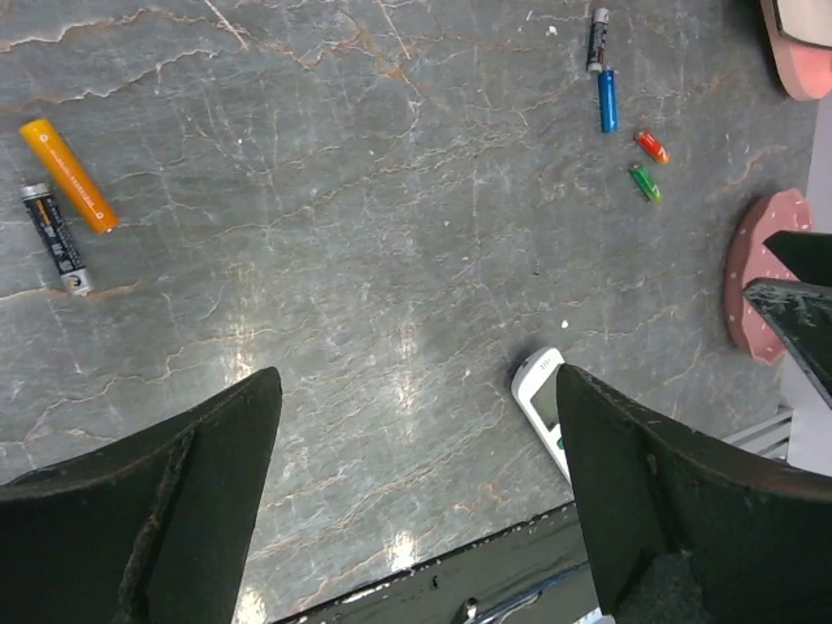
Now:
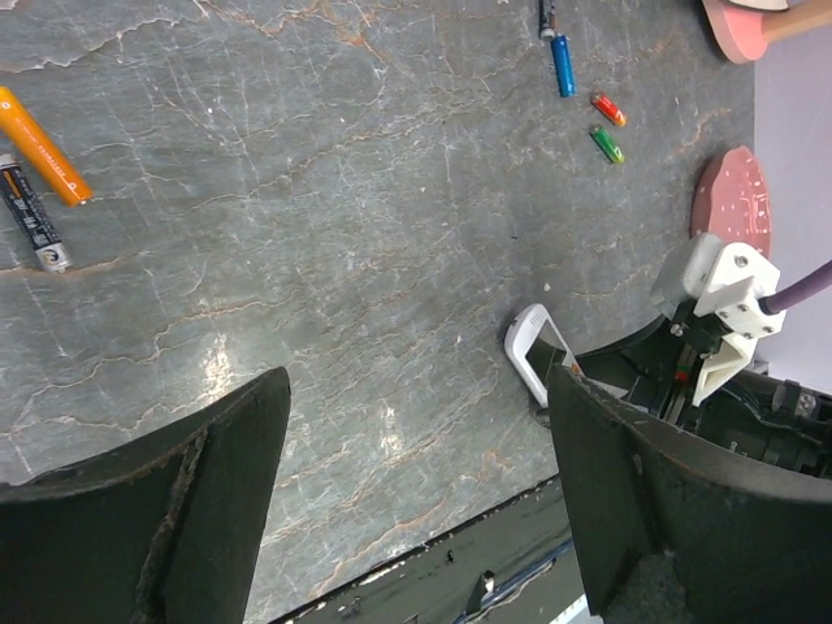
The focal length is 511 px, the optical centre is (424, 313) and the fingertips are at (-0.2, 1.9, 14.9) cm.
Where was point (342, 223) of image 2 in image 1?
[360, 254]
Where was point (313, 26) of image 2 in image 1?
[352, 58]
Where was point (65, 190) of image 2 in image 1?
[93, 218]
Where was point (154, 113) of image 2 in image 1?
[185, 143]
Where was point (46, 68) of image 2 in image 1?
[86, 98]
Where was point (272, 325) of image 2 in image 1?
[281, 352]
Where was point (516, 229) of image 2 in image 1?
[539, 265]
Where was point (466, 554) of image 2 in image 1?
[451, 580]
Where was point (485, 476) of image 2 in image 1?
[479, 507]
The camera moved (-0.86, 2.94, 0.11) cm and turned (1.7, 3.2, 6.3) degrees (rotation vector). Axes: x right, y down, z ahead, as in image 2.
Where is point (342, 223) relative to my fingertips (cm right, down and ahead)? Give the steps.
In image 1: (360, 254)
Lens distortion: small
With the camera's turn undone = (360, 254) rotated by (-1.7, -3.2, -6.3) degrees = (326, 278)
Parallax in y = 278 − 223 = 55 px
Pixels from centre = 278 − 313 = -35 px
Depth = (focal length × move down − pixels from centre × move ahead) / parallax = (511 × 2.94 − (-35) × 0.11) / 55 = (1502.34 − (-3.85)) / 55 = 1506.19 / 55 = 27.4 cm
Right of the camera = (x − centre x) × depth / focal length = (342 − 424) × 27.4 / 511 = -4.4 cm
Down from the camera = (y − centre y) × depth / focal length = (223 − 313) × 27.4 / 511 = -4.8 cm
Offset = (right, down, depth) − fingertips = (-4.4, -4.8, 27.4) − (-0.2, 1.9, 14.9) = (-4.2, -6.7, 12.5) cm
Between the fingers? no
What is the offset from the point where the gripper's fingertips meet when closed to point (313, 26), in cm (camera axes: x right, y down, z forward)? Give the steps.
In image 1: (352, 58)
Lens distortion: small
With the camera's turn undone = (352, 58) rotated by (-1.7, -3.2, -6.3) degrees = (297, 85)
Parallax in y = 85 − 26 = 59 px
Pixels from centre = 85 − 313 = -228 px
Depth = (focal length × move down − pixels from centre × move ahead) / parallax = (511 × 2.94 − (-228) × 0.11) / 59 = (1502.34 − (-25.08)) / 59 = 1527.42 / 59 = 25.9 cm
Right of the camera ≈ -5.6 cm
Down from the camera ≈ -14.7 cm
Offset = (right, down, depth) − fingertips = (-5.6, -14.7, 25.9) − (-0.2, 1.9, 14.9) = (-5.4, -16.6, 11.0) cm
Between the fingers? no
